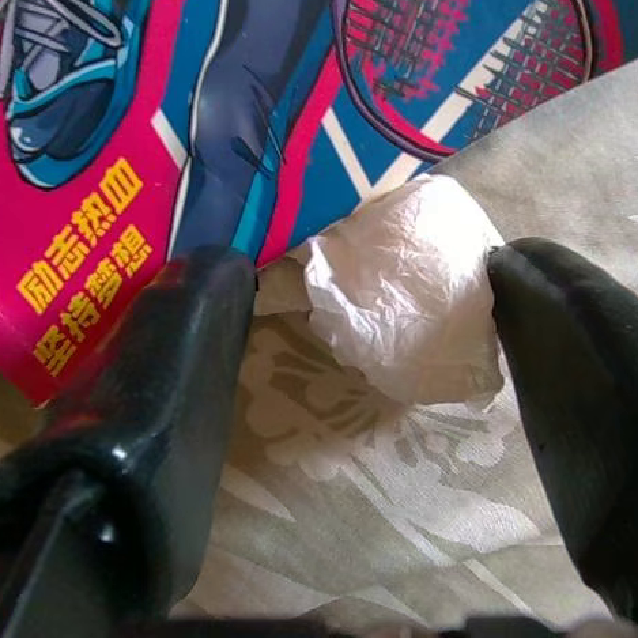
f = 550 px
1. I'm about to grab the crumpled white tissue. How wide is it, in centimetres?
3.3 centimeters.
2. If I'm looking through this camera, how far away is the crumpled white tissue, in centimetres?
9.6 centimeters.
